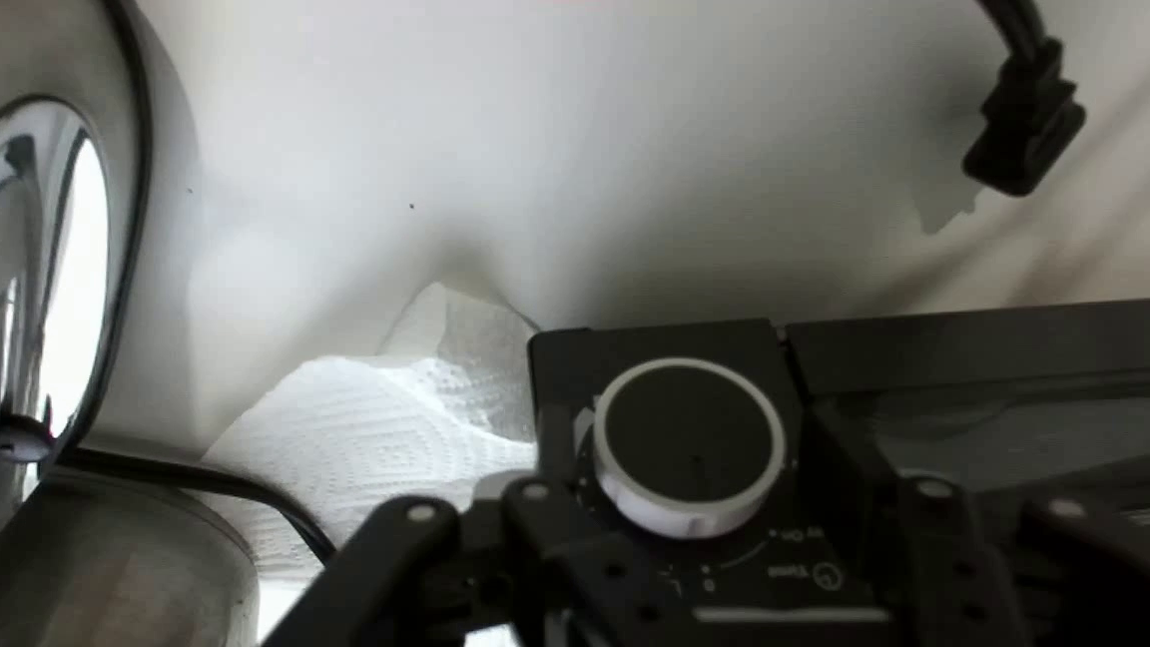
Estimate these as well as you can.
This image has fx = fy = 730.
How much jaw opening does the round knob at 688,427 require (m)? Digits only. 0.041
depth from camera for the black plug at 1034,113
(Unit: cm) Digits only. 16.4
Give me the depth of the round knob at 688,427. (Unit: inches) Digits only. 6.3
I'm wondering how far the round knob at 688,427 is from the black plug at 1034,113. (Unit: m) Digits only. 0.105
